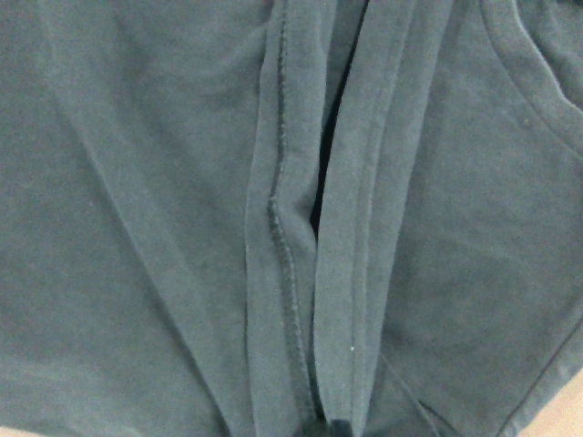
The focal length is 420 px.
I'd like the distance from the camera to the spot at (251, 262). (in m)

Depth: 0.178 m.

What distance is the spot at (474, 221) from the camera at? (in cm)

That's 18.3 cm.

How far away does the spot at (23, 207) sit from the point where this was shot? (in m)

Approximately 0.183 m.

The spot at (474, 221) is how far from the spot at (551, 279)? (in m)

It comes to 0.040 m.

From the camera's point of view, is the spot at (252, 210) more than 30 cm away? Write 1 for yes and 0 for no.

0

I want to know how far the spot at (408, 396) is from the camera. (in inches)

Maybe 6.8 in.

